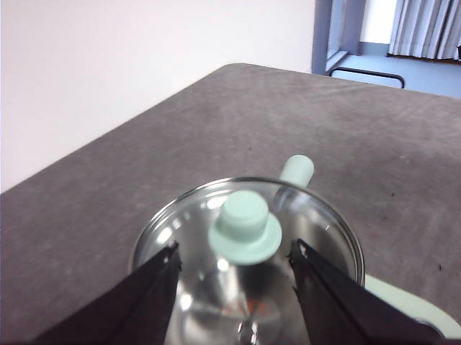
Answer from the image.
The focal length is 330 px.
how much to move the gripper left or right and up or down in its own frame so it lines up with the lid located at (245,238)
Right by 0.5 centimetres; down by 4.1 centimetres.
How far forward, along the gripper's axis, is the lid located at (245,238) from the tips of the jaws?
7.5 centimetres.
